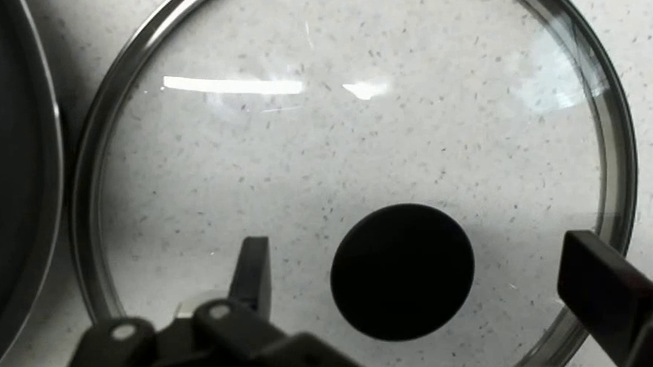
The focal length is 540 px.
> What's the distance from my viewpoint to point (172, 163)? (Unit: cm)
25.2 cm, roughly.
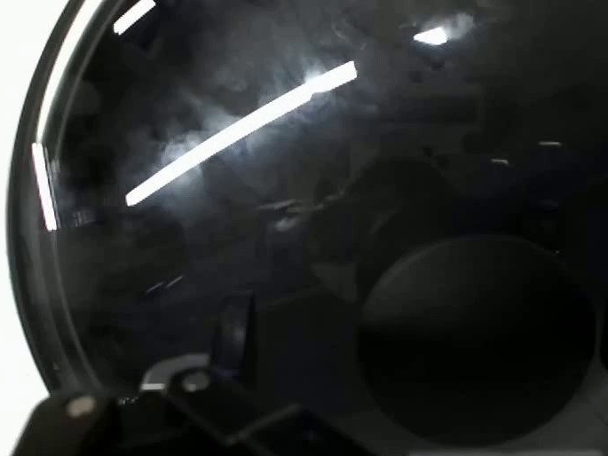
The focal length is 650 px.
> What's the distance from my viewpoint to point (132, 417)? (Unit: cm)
10.9 cm, roughly.
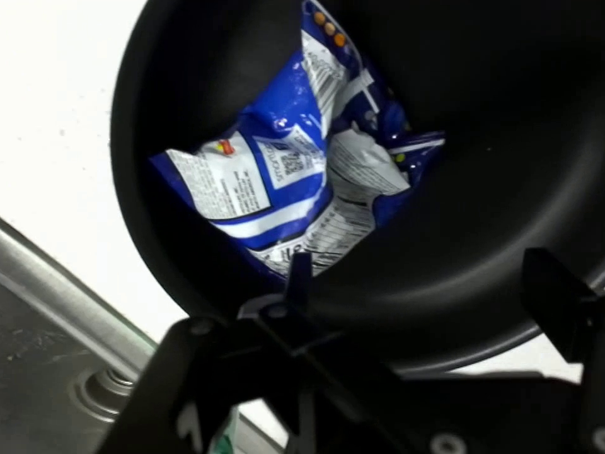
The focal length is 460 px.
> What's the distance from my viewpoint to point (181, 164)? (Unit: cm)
22.5 cm, roughly.
